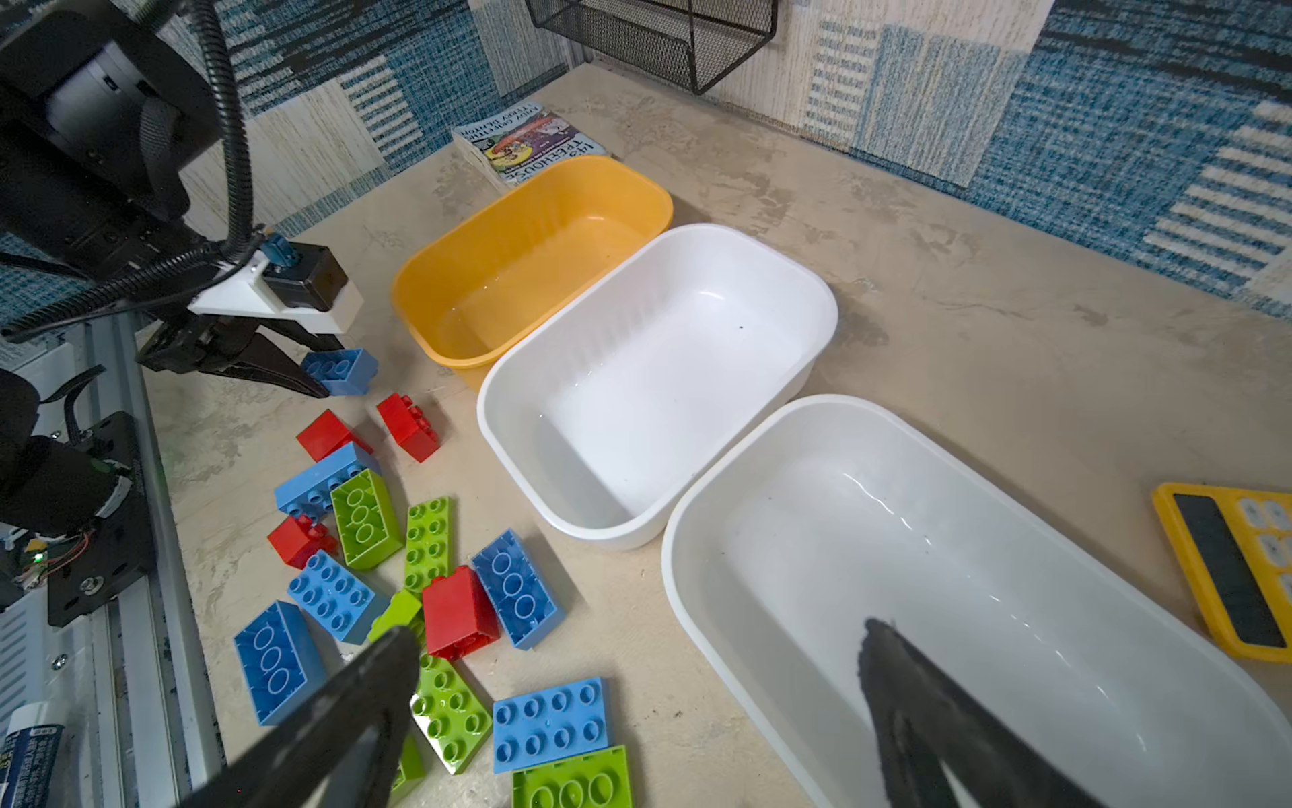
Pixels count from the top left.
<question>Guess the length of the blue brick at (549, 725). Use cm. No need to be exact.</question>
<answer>6 cm.</answer>
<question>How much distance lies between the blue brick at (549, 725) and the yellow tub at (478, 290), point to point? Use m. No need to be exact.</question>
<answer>0.37 m.</answer>
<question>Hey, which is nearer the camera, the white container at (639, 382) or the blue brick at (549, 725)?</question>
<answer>The blue brick.</answer>
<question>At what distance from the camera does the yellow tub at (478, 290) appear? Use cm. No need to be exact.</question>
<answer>47 cm.</answer>
